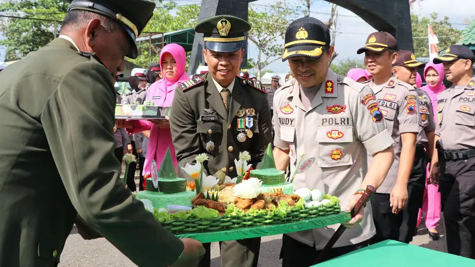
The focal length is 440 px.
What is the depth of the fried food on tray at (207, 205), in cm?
205.1
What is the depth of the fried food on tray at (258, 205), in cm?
205.5
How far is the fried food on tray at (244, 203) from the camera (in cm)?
206.6
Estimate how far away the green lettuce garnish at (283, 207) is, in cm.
207.7
